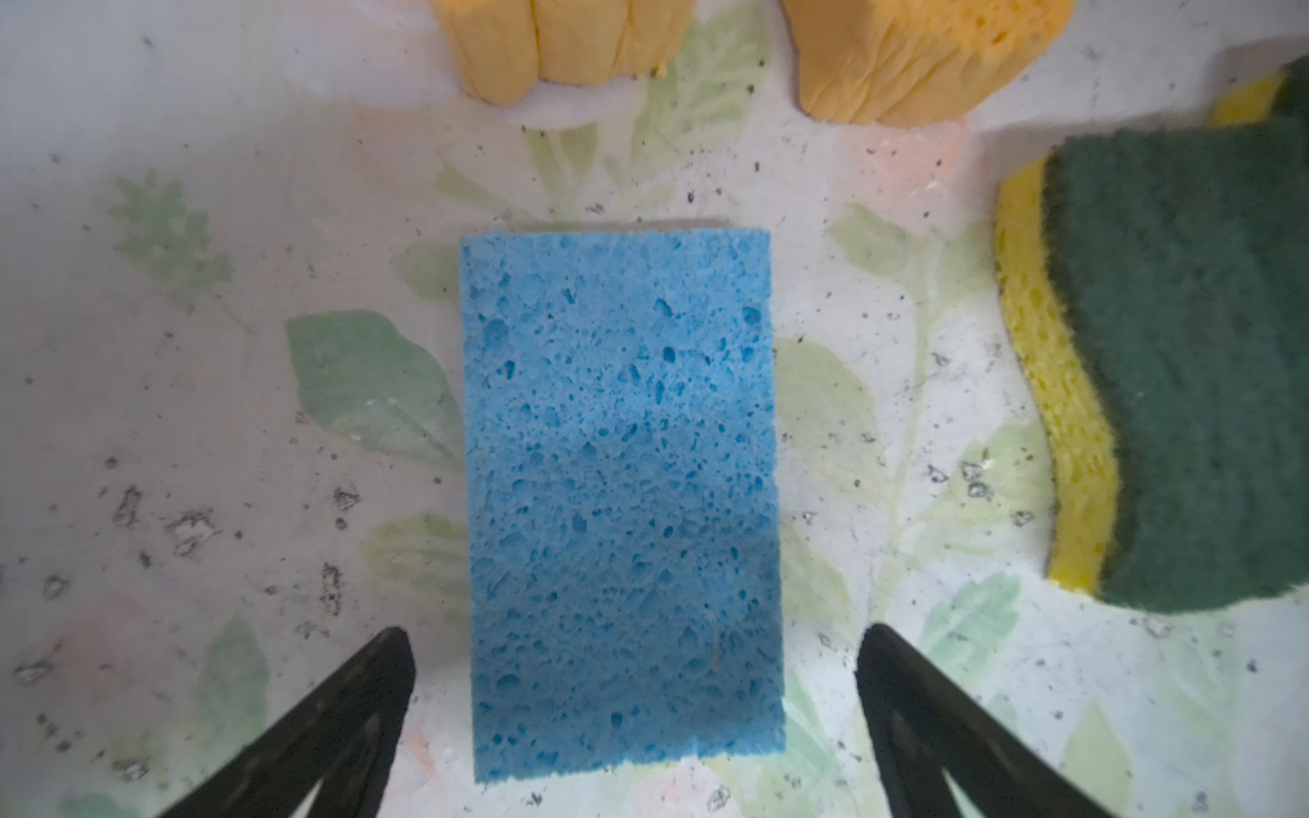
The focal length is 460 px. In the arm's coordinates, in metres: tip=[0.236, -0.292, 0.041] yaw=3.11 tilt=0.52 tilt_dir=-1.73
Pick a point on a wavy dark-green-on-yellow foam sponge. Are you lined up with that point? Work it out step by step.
Wavy dark-green-on-yellow foam sponge: at (1152, 231)
Going straight down, the gripper lands at: (629, 625)
Error right in the picture ≈ 0.124 m
Error up in the picture ≈ 0.087 m
Picture right, in the arm's axes = (cos(yaw), sin(yaw)) = (cos(3.11), sin(3.11)) = (-1.000, 0.032)
Picture up, in the arm's axes = (-sin(yaw), cos(yaw)) = (-0.032, -1.000)
Move = error right × picture right + error up × picture up = 0.124 × (-1.000, 0.032) + 0.087 × (-0.032, -1.000) = (-0.127, -0.083) m
New position = tip + move = (0.236, -0.292) + (-0.127, -0.083) = (0.109, -0.375) m
Distance to move = √((-0.127)² + (-0.083)²) = 0.152 m
Lined up (within 0.02 m)? 0.152 ≥ 0.02, so no
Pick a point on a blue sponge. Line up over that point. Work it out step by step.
Blue sponge: at (615, 328)
Going straight down, the gripper lands at: (629, 625)
Error right in the picture ≈ -0.003 m
Error up in the picture ≈ 0.066 m
Picture right, in the arm's axes = (cos(yaw), sin(yaw)) = (cos(3.11), sin(3.11)) = (-1.000, 0.032)
Picture up, in the arm's axes = (-sin(yaw), cos(yaw)) = (-0.032, -1.000)
Move = error right × picture right + error up × picture up = -0.003 × (-1.000, 0.032) + 0.066 × (-0.032, -1.000) = (0.001, -0.066) m
New position = tip + move = (0.236, -0.292) + (0.001, -0.066) = (0.237, -0.358) m
Distance to move = √(0.001² + (-0.066)²) = 0.066 m
Lined up to begin with (within 0.02 m)? 0.066 ≥ 0.02, so no
